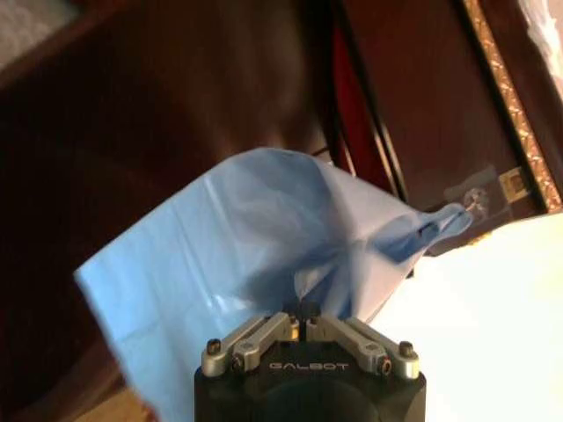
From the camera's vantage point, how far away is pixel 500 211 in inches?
13.14

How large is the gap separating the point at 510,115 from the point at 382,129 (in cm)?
14.2

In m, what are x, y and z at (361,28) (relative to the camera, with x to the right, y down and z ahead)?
(0.103, -0.189, 0.389)

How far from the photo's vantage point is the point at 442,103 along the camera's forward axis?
0.358 m

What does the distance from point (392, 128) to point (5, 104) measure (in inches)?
23.30

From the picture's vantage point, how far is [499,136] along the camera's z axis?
34.3cm

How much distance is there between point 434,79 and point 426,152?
7.1 centimetres

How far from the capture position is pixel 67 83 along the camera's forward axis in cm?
46.2

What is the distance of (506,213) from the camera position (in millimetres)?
332

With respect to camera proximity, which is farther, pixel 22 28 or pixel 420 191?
pixel 22 28

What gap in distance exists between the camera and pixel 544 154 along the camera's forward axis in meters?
0.322

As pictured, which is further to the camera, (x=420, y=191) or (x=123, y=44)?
(x=123, y=44)

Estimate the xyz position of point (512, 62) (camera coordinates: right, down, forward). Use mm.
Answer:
(263, -131, 330)

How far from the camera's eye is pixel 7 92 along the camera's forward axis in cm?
46.0

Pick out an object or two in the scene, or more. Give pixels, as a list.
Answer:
- garbage bag (255, 236)

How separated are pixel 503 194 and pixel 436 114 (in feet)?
0.342

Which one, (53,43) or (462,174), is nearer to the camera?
(462,174)

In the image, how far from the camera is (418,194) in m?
0.358
